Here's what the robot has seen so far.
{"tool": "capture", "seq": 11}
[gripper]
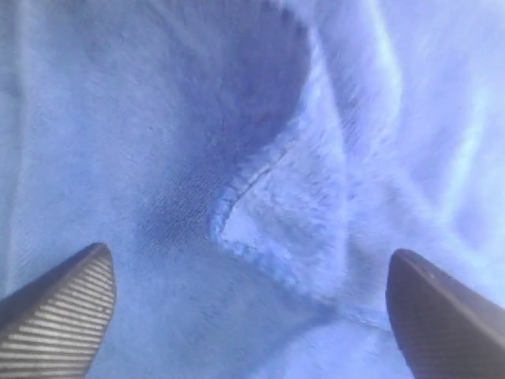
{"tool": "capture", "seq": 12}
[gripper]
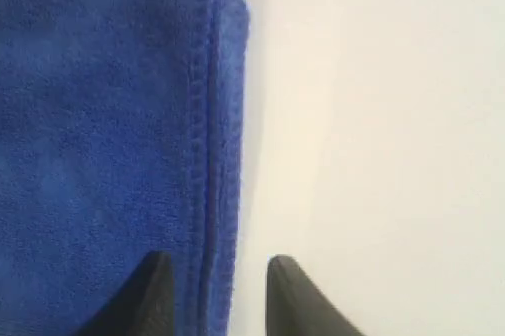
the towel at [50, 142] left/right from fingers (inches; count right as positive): -2
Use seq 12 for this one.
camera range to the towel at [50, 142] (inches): 7
